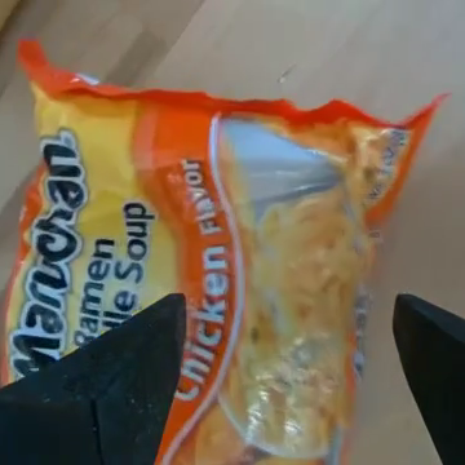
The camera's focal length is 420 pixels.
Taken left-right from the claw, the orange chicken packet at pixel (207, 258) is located 21 mm left.
